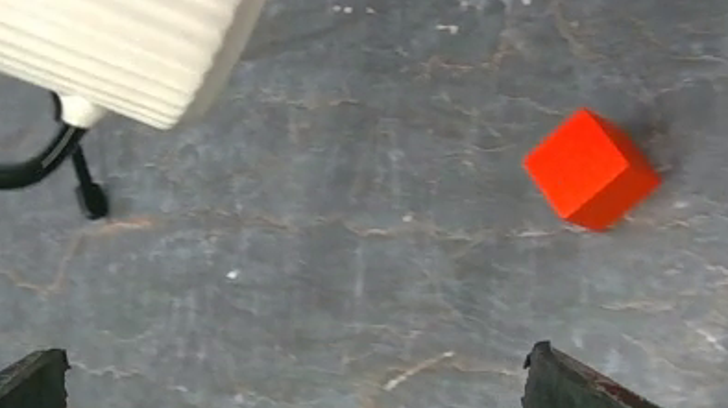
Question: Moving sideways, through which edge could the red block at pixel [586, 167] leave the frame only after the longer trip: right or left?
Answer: left

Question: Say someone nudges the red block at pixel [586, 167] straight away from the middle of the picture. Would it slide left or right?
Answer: right

